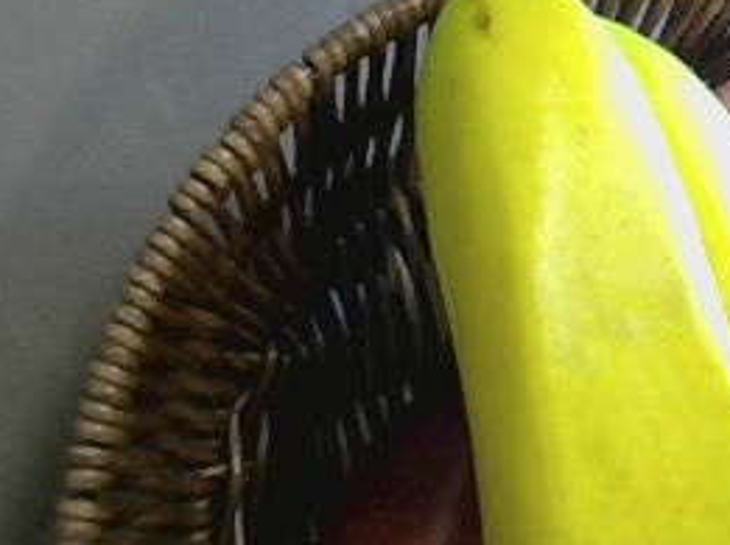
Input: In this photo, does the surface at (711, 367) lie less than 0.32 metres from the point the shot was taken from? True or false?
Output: True
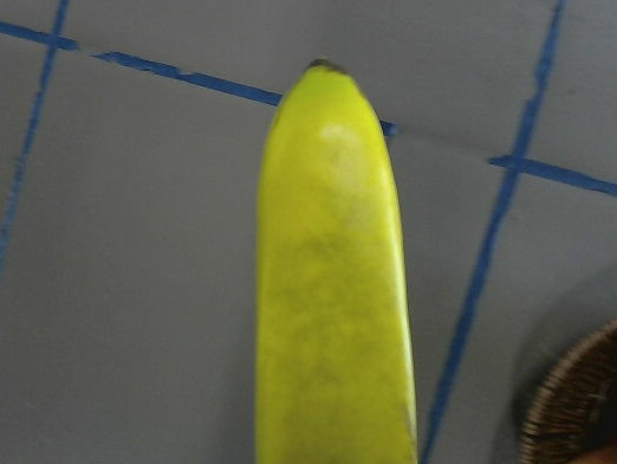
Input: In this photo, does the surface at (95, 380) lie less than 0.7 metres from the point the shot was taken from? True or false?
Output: True
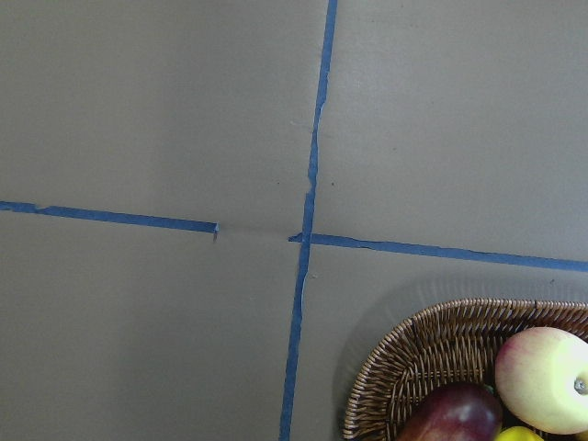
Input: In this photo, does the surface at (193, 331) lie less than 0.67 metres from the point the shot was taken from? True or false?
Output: True
